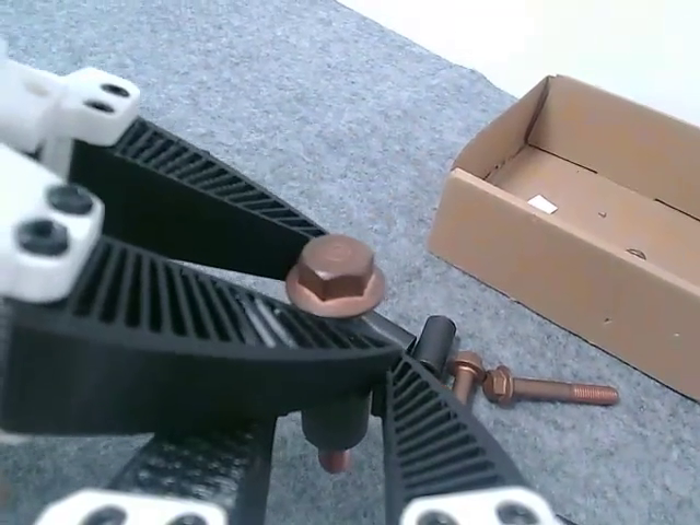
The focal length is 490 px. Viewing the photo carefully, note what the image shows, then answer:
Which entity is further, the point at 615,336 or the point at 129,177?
the point at 615,336

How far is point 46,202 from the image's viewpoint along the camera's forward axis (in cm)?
6.8

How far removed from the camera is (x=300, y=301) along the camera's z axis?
0.351 ft

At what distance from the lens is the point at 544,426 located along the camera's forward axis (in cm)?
26.2

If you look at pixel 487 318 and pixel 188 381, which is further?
pixel 487 318

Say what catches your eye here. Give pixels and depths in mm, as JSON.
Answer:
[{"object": "sleeve", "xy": [341, 413], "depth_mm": 123}]

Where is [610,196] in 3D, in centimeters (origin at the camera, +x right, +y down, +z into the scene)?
(20.6, -5.5, 40.7)

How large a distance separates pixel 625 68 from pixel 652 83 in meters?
0.027

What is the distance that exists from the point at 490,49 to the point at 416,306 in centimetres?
34.0

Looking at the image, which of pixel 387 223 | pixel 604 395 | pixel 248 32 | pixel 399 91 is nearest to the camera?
pixel 604 395

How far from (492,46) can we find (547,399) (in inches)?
15.16

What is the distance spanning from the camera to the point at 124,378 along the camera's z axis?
68 millimetres

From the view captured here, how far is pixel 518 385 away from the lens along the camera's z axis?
10.31 inches

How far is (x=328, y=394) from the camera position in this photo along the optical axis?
0.100 m

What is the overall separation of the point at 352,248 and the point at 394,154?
0.315 m

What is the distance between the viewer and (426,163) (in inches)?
16.09

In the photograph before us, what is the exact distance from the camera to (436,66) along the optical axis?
1.753 ft

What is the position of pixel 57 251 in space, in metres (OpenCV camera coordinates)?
(-0.039, -0.002, 0.065)
